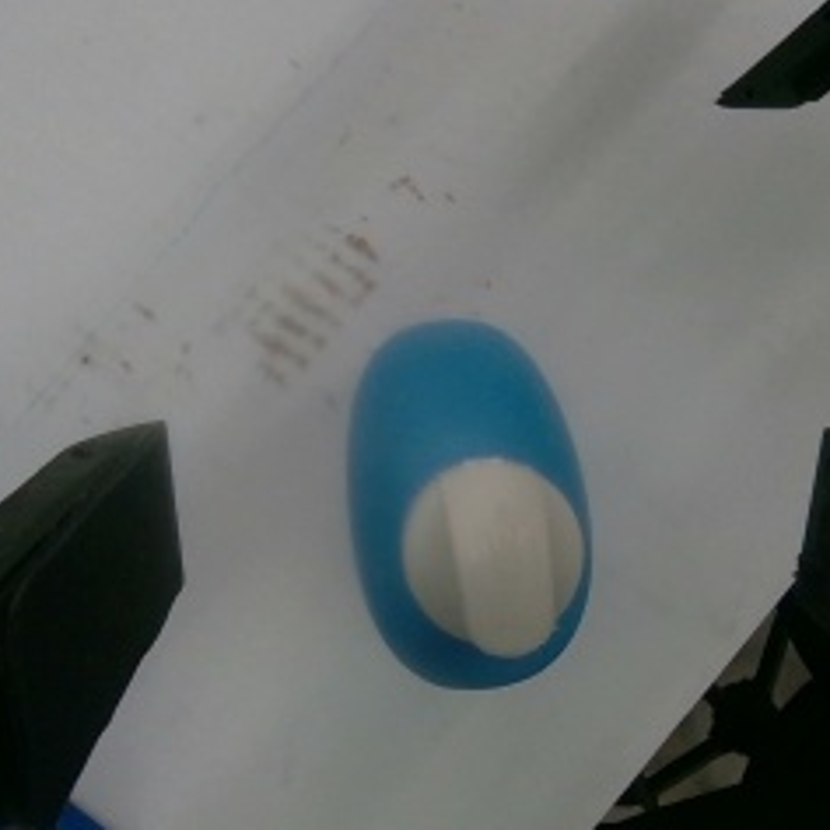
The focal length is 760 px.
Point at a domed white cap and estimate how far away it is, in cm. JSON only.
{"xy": [495, 541], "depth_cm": 12.8}
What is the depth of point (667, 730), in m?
0.329
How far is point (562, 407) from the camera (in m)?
0.329
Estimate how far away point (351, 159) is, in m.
0.327
